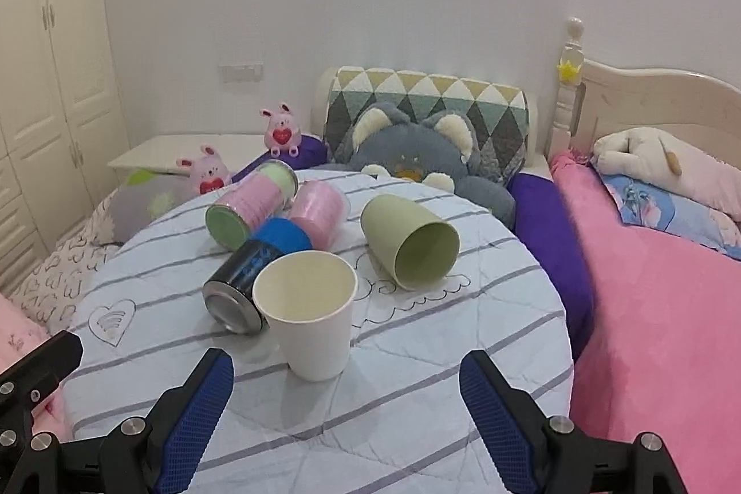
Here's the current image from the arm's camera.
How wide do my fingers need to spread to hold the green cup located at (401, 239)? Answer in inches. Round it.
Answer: Maybe 3 in.
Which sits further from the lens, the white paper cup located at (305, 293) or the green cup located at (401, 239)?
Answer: That would be the green cup.
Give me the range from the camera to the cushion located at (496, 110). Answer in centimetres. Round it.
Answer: I'd estimate 96 cm.
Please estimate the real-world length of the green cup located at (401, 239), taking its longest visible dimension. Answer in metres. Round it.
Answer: Maybe 0.11 m.
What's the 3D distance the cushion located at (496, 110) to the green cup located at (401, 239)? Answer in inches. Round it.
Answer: approx 35 in
